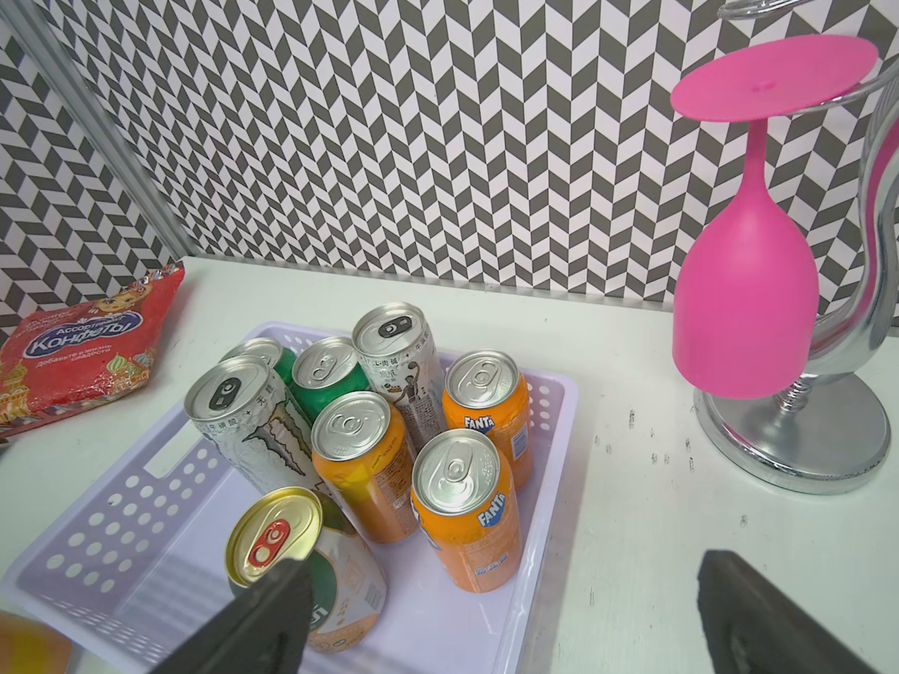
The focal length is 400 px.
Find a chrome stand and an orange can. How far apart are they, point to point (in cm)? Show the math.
Chrome stand: at (807, 438), depth ≈ 33.5 cm
Orange can: at (463, 498), depth ≈ 23.3 cm
Offset in the image plane ≈ 28.1 cm
Depth offset = 33.5 − 23.3 = 10.2 cm
Straight-line distance = √(offset in the image plane² + depth offset²) = √(28.1² + 10.2²) = 29.9 cm
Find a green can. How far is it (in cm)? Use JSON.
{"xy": [327, 373], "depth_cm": 31.2}
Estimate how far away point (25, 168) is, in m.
0.55
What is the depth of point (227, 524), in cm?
35.9
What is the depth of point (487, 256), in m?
0.55
